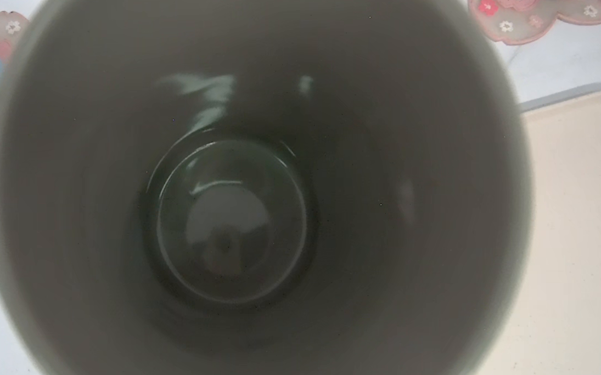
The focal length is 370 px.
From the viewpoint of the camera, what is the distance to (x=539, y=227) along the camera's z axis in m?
0.30

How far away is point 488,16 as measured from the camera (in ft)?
1.11

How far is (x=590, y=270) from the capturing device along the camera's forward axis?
29.3cm

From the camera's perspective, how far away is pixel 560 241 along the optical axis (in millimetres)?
296

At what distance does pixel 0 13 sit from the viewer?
0.30 meters

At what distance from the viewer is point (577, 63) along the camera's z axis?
33.5cm

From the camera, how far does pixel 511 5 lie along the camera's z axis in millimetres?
342
